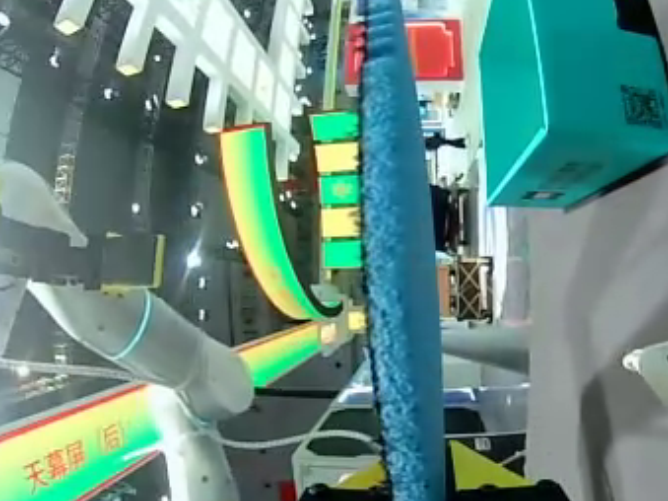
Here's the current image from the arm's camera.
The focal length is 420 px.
depth of the point at 134,107
19.2 feet.

depth of the insole seen at 399,294
0.2 feet.

depth of the point at 328,68
27.0 feet.

depth of the point at 397,141
0.2 feet.

depth of the point at 117,212
18.6 feet.

depth of the point at 282,4
26.4 feet.

Taking the point at 617,14 as the closer one, how much farther is the point at 219,170?
25.3 feet.

